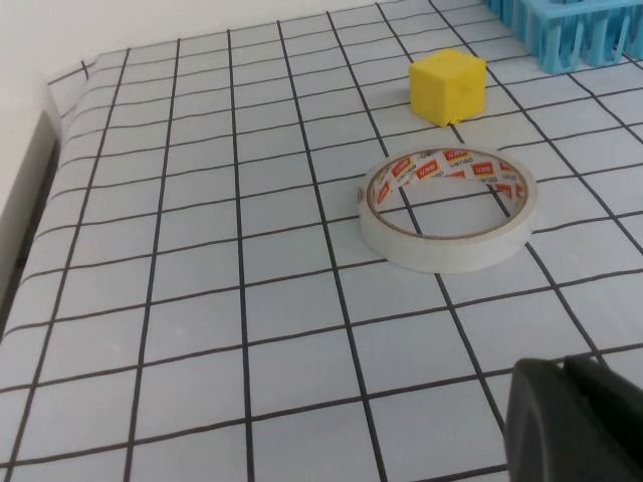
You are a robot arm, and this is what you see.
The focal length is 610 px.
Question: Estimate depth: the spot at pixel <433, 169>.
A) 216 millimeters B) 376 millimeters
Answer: B) 376 millimeters

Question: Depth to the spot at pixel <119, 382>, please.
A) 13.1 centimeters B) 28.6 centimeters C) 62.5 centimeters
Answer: B) 28.6 centimeters

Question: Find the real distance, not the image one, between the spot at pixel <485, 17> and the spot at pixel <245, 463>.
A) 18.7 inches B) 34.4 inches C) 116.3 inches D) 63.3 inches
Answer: A) 18.7 inches

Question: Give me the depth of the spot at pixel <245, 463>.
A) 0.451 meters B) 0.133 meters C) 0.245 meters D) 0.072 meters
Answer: C) 0.245 meters

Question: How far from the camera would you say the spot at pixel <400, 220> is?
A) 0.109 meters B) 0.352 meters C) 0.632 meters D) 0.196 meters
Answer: B) 0.352 meters

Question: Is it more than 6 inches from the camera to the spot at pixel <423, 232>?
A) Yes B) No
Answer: A) Yes

